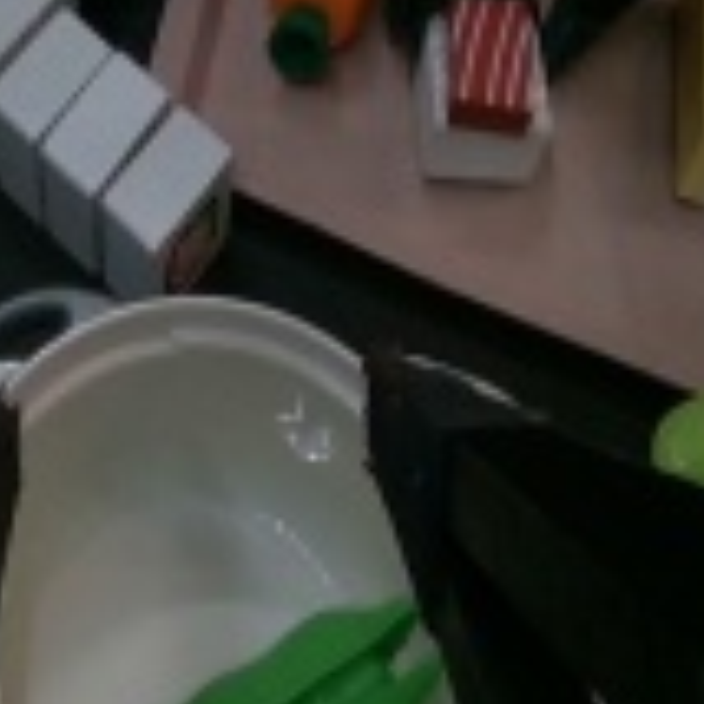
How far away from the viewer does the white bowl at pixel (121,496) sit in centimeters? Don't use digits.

Twenty-seven centimetres.

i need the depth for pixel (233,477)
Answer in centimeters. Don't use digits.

Twenty-eight centimetres.

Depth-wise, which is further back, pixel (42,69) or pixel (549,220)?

Pixel (549,220).

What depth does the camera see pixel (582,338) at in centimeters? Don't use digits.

Thirty-three centimetres.

